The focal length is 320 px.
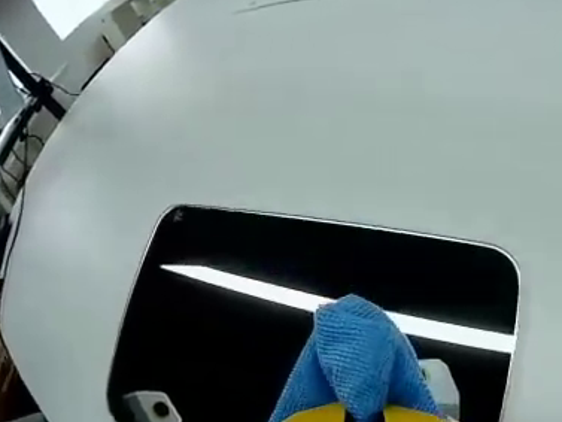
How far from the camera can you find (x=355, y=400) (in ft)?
0.272

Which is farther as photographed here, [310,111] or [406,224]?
[310,111]

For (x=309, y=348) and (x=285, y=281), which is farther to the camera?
(x=285, y=281)

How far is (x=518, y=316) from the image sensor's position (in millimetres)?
105

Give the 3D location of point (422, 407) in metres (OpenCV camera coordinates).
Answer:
(0.047, 0.067, 0.084)

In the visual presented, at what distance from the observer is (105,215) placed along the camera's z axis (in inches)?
10.98

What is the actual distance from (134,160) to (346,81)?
0.723ft

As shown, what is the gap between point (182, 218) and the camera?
21.6 centimetres

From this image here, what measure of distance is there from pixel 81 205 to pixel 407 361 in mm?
365

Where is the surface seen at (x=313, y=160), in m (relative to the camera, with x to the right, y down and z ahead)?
(0.021, -0.034, 0.207)

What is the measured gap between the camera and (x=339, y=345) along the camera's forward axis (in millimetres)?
95

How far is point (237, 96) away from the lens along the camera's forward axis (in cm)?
28.9

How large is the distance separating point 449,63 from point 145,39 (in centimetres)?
67.7

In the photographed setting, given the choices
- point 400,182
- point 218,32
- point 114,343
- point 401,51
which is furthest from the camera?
point 218,32

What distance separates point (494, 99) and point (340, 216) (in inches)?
5.96

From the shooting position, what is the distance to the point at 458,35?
24.3cm

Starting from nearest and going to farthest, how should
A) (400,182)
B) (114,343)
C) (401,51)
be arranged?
(400,182)
(114,343)
(401,51)

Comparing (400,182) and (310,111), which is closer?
(400,182)

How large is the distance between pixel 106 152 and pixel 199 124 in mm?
156

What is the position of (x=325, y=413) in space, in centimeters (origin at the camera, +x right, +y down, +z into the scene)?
(1.1, 6.1, 8.1)

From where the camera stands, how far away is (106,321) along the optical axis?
0.211 metres

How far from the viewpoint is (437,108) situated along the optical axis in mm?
196

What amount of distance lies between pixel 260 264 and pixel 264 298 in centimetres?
2.0
